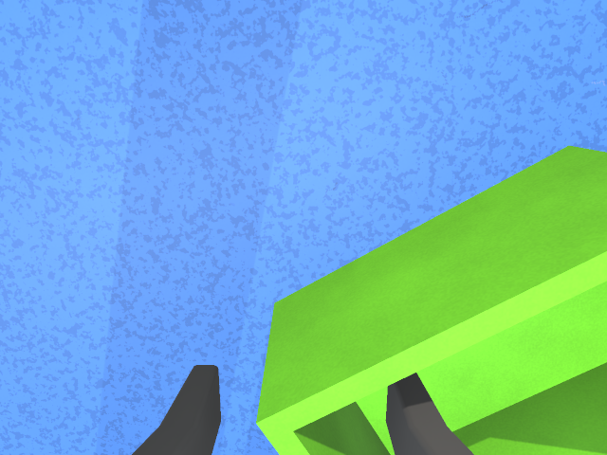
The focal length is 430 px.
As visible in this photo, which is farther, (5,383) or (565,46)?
(5,383)

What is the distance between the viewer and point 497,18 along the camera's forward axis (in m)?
0.13

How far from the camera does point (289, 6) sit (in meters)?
0.13

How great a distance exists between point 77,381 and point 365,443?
0.362 ft

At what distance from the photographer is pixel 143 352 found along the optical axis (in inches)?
6.34

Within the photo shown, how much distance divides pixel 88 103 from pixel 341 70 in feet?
0.26

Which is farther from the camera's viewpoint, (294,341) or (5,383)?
(5,383)

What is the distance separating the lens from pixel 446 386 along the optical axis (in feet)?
0.53

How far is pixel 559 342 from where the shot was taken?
156mm

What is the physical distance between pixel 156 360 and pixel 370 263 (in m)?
0.09

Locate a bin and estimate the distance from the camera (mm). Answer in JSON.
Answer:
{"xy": [451, 309], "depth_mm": 96}

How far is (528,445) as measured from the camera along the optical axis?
0.480ft

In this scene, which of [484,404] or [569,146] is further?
[484,404]

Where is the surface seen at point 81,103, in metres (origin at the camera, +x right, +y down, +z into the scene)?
(-0.070, -0.039, 0.135)

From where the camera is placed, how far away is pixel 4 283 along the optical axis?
153 mm

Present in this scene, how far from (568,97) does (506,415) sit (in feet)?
0.37

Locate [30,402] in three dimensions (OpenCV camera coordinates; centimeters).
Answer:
(-10.6, 6.8, 16.8)

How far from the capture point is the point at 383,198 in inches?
5.66
